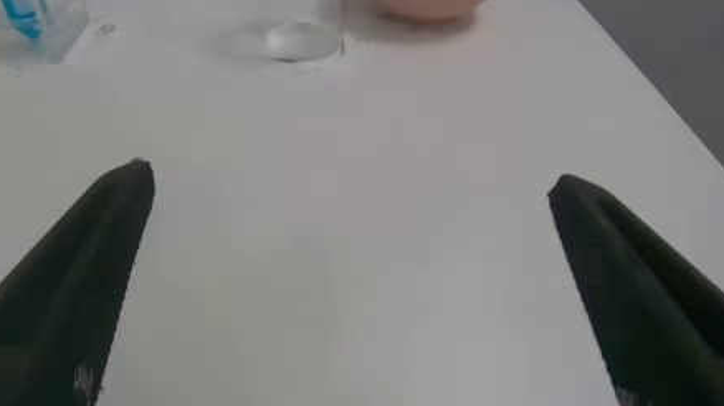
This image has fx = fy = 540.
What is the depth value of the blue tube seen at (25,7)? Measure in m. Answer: About 0.396 m.
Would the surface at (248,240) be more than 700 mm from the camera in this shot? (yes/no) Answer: No.
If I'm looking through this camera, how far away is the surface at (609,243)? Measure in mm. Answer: About 102 mm.
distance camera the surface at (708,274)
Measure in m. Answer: About 0.310 m.
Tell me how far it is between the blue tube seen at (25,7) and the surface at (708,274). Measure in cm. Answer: About 49.9 cm.
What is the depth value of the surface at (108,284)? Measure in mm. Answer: About 92 mm.
